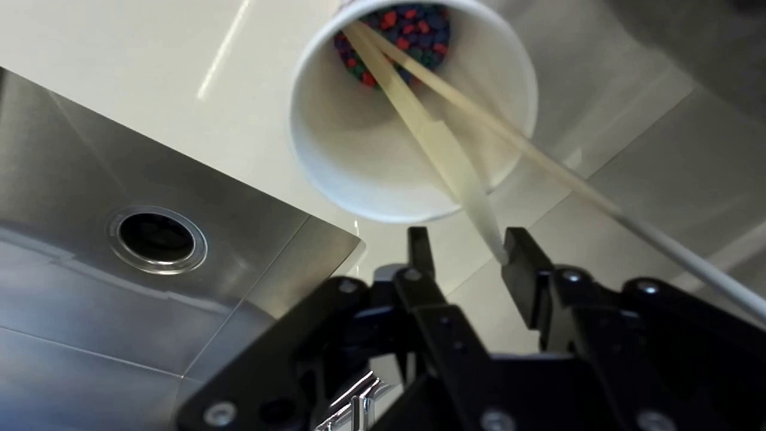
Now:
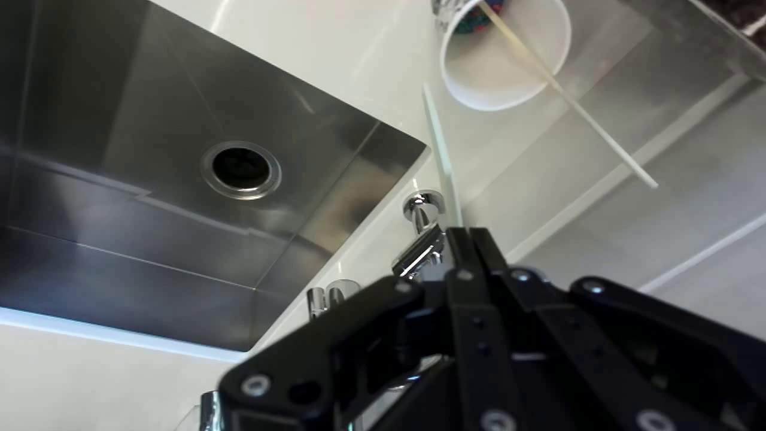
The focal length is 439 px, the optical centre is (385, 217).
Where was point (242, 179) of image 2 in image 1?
[163, 249]
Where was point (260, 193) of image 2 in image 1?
[181, 267]
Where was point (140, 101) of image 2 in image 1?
[17, 153]
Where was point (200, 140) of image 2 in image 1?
[101, 204]
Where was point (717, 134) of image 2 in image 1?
out of view
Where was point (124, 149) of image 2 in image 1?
[5, 210]
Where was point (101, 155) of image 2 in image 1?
out of view
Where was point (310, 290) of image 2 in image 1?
hidden
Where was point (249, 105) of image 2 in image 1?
[157, 165]
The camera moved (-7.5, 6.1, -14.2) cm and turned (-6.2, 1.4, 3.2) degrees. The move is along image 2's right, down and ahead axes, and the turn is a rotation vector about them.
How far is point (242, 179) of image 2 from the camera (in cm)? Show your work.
In image 1: (163, 249)
Lens distortion: small
Corrected for the turn = (163, 249) rotated by (6.2, -1.4, -3.2) degrees = (151, 214)
Disparity in x = 151 − 242 = -91 px
Pixels from centre = 151 − 385 = -234 px
Depth = (focal length × move right − pixels from centre × move ahead) ÷ disparity = (439 × (-7.5) − (-234) × (-14.2)) ÷ (-91) = (-3292.5 − 3322.8) ÷ (-91) = -6615.3 ÷ (-91) = 72.7 cm
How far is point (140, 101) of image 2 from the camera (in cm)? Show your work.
In image 1: (17, 153)
Lens distortion: small
Corrected for the turn = (17, 153) rotated by (6.2, -1.4, -3.2) degrees = (-14, 124)
Disparity in x = -14 − 140 = -154 px
Pixels from centre = -14 − 385 = -399 px
Depth = (focal length × move right − pixels from centre × move ahead) ÷ disparity = (439 × (-7.5) − (-399) × (-14.2)) ÷ (-154) = (-3292.5 − 5665.8) ÷ (-154) = -8958.3 ÷ (-154) = 58.2 cm
